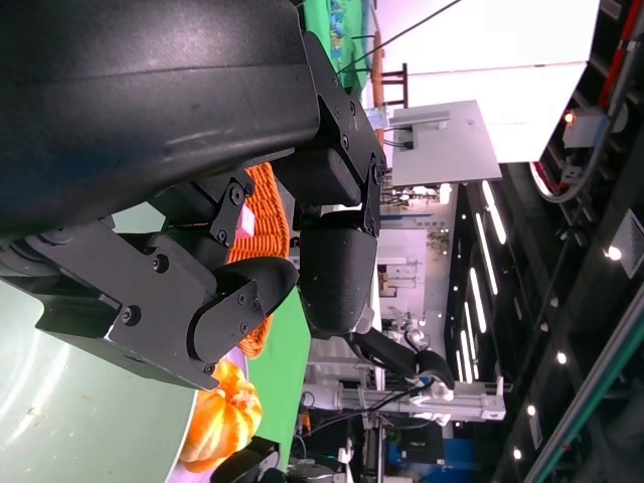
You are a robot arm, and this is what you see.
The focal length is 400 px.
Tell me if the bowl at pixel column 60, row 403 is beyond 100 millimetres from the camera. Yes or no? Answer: yes
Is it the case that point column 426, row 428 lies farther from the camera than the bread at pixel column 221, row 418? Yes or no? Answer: yes
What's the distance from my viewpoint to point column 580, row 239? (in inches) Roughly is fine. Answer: 171 inches
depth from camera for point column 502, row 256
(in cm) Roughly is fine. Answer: 530 centimetres
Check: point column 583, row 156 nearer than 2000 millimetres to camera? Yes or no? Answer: no
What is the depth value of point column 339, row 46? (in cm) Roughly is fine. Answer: 91 centimetres
